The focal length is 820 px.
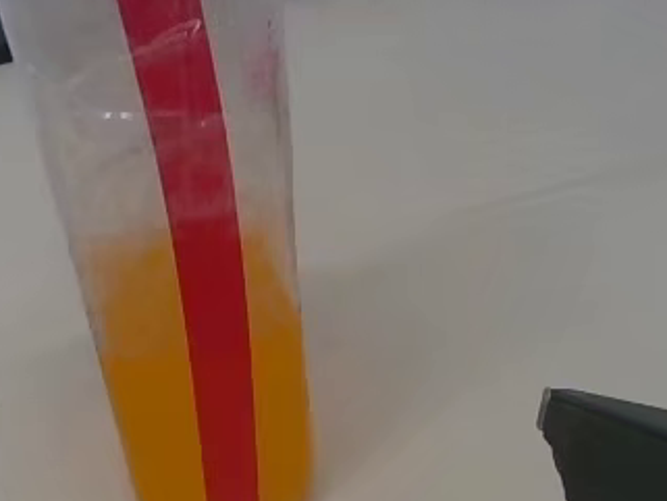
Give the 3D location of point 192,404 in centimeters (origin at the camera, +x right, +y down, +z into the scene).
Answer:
(-2.9, 3.2, 16.6)

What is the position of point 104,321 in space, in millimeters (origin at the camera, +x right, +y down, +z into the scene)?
(-44, 14, 155)

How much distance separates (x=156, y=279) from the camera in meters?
0.15

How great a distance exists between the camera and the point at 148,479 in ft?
0.57

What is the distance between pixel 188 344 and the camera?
0.524ft

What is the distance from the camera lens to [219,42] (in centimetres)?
13.9

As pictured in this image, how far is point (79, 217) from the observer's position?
0.15 metres

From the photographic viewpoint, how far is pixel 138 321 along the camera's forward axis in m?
0.16

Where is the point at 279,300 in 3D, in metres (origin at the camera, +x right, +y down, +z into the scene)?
(-0.011, 0.010, 0.163)

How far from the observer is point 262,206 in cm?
15.3

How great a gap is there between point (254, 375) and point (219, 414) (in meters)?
0.01

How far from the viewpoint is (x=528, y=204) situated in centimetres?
30.5

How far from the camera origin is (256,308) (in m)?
0.16
